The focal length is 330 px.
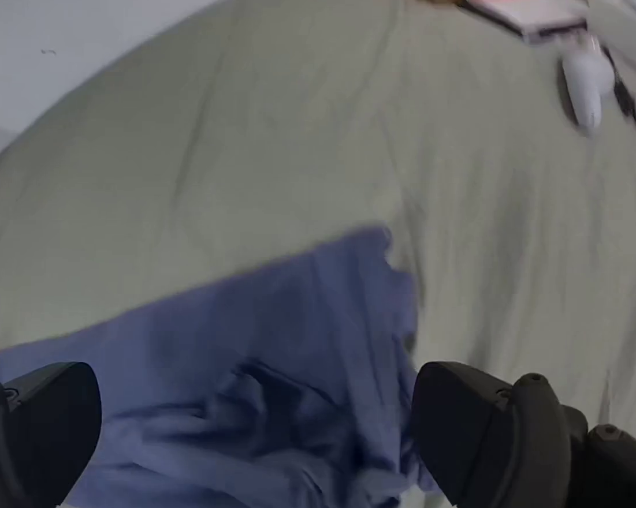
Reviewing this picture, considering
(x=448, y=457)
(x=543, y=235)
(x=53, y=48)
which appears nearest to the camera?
(x=448, y=457)

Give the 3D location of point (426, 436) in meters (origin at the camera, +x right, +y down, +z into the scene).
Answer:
(0.036, 0.057, 0.091)

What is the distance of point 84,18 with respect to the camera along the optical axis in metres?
0.63

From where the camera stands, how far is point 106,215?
35.3 cm

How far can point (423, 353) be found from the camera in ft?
0.67

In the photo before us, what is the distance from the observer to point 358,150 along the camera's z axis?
0.30 m

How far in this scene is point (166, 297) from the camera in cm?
26.8

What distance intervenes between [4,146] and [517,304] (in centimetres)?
155.2

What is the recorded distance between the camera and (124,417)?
0.21 metres

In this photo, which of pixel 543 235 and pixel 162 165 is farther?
pixel 162 165

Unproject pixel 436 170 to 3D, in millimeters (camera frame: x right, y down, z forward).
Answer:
(103, -68, 265)

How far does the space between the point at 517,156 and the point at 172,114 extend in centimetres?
45.0

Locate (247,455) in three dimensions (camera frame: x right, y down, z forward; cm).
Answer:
(-3.7, 12.5, 17.6)

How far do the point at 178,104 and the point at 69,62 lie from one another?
2.428ft

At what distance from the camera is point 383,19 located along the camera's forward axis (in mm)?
412

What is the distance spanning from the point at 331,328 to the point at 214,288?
104mm

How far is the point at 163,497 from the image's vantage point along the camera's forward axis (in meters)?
0.17

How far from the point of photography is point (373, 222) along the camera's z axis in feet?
0.84

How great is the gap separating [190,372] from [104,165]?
0.38 meters

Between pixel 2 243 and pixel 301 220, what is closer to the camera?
pixel 301 220

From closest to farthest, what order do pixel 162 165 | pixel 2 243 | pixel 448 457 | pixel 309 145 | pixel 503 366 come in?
pixel 448 457
pixel 503 366
pixel 309 145
pixel 162 165
pixel 2 243

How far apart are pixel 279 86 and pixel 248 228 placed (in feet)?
0.72

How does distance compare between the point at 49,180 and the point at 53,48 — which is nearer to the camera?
the point at 49,180
